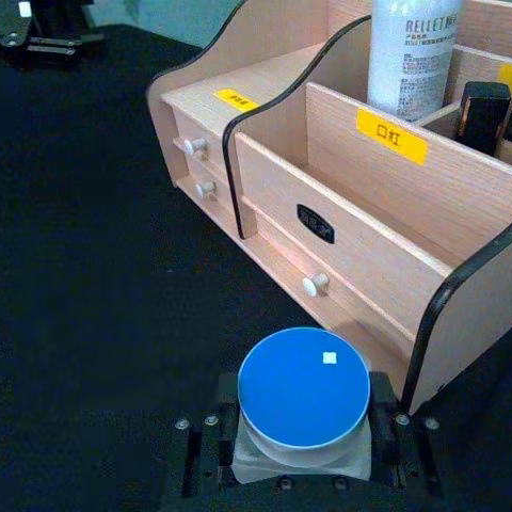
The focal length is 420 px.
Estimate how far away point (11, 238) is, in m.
0.345
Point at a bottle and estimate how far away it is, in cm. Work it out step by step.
Pixel: (413, 31)
Edges: (371, 57), (449, 61)
Span in the image = sqrt((449 - 371)^2 + (61 - 57)^2) = 78 px
Actual span: about 4.2 cm
Depth = focal length * actual span / span in the image = 420 * 4.2 / 78 = 22.6 cm
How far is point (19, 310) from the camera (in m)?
0.288
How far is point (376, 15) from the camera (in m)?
0.219
